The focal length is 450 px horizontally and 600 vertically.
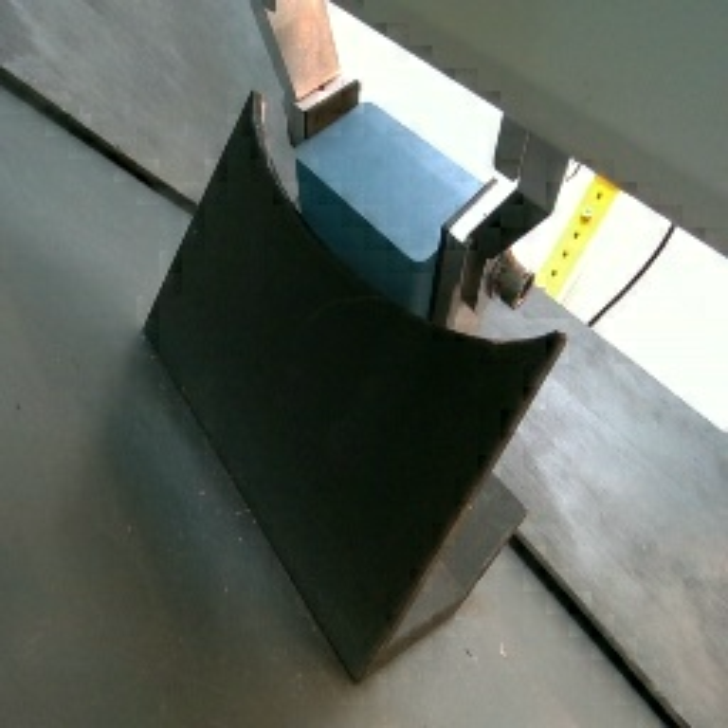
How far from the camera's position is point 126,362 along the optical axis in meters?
0.138

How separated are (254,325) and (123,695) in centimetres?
8.3

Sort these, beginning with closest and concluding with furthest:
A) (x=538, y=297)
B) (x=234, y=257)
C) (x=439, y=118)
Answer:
1. (x=234, y=257)
2. (x=538, y=297)
3. (x=439, y=118)

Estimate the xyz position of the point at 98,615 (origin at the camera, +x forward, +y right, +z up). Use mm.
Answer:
(73, -42, -31)

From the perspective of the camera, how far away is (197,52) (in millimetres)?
397

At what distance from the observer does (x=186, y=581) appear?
0.299ft

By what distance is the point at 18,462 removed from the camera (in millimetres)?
84

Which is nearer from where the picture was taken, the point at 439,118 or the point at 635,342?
the point at 635,342

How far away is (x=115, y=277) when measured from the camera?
0.586 feet

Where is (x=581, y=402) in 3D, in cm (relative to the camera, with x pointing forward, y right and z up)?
(36.5, 18.6, -2.2)

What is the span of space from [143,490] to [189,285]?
67 mm

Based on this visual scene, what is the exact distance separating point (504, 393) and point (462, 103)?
2.059 ft

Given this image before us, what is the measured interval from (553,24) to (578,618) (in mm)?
289

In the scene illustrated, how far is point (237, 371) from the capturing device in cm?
13.6

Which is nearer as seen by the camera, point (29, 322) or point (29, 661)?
point (29, 661)

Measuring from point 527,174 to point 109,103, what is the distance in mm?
333

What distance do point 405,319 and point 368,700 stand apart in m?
0.067

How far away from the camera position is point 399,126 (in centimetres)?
13.4

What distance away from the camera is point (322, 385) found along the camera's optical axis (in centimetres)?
11.9

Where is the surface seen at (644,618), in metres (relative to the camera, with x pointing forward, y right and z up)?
(0.272, 0.178, -0.116)

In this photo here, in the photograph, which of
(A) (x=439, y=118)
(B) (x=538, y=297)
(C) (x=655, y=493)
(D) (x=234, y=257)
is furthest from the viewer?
(A) (x=439, y=118)

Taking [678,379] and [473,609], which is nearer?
[473,609]

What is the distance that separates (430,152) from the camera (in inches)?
5.00
